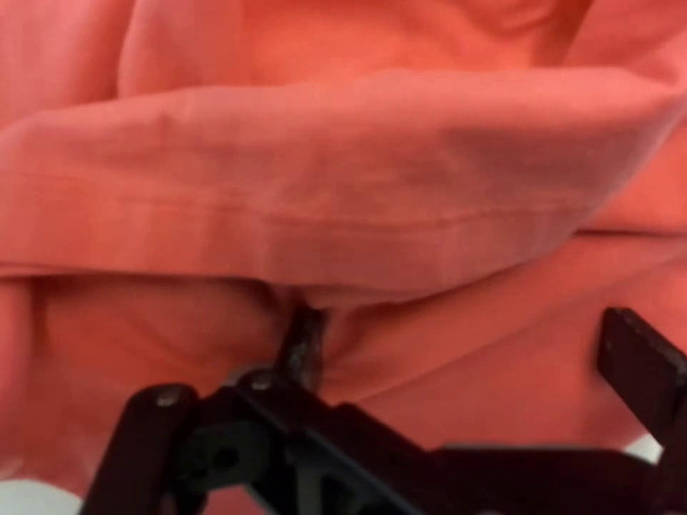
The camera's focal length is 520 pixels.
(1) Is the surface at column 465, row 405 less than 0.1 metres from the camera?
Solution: No
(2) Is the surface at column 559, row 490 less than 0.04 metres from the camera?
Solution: No
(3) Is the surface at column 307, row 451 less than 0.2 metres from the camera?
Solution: Yes
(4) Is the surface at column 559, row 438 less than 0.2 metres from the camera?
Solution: Yes
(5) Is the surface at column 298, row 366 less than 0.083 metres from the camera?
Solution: No
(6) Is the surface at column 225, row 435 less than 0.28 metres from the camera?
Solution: Yes
